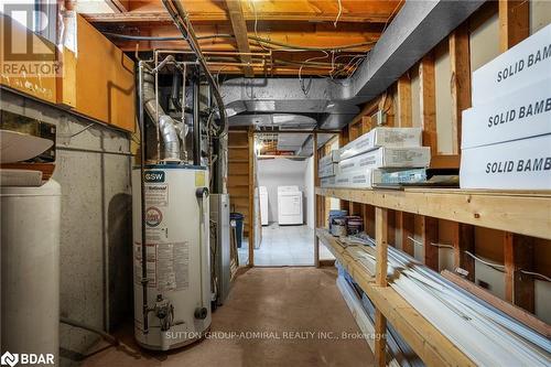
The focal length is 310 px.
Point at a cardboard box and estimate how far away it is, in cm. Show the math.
Pixel: (387, 159)
Edge pixels: (338, 164), (430, 154)
Apparent size = sqrt((430 - 338)^2 + (164 - 154)^2) = 93 px
Actual size ≈ 55.6 cm
Depth = focal length * actual size / apparent size = 310 * 55.6 / 93 = 185.3 cm
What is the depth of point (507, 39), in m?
1.425
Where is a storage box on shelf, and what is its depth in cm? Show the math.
Pixel: (382, 140)
Edge pixels: (341, 149), (421, 132)
Apparent size = sqrt((421 - 341)^2 + (149 - 132)^2) = 82 px
Actual size ≈ 52.5 cm
Depth = focal length * actual size / apparent size = 310 * 52.5 / 82 = 198.5 cm
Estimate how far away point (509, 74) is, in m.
1.029
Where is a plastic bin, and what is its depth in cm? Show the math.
Pixel: (238, 226)
Edge pixels: (236, 213), (240, 247)
Apparent size = sqrt((240 - 236)^2 + (247 - 213)^2) = 34 px
Actual size ≈ 48.7 cm
Depth = focal length * actual size / apparent size = 310 * 48.7 / 34 = 444.0 cm
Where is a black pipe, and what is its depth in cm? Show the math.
Pixel: (142, 194)
Edge pixels: (140, 62), (144, 333)
Apparent size = sqrt((144 - 140)^2 + (333 - 62)^2) = 271 px
Actual size ≈ 176.9 cm
Depth = focal length * actual size / apparent size = 310 * 176.9 / 271 = 202.4 cm
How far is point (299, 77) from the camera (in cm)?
272.2
